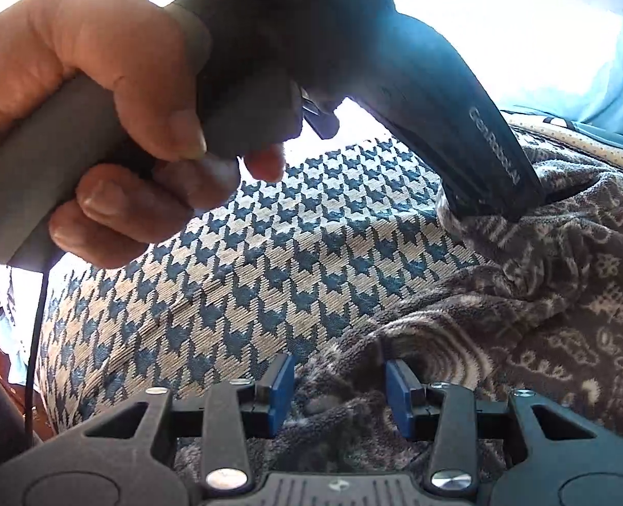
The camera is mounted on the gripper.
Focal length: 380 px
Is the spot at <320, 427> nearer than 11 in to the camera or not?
Yes.
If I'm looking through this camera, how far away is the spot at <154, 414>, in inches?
2.9 in.
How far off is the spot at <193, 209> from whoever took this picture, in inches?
5.1 in.
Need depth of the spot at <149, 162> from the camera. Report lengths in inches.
4.4 in.
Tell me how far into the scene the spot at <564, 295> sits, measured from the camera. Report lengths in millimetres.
157 mm.
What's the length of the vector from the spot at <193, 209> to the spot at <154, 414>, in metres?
0.076 m.
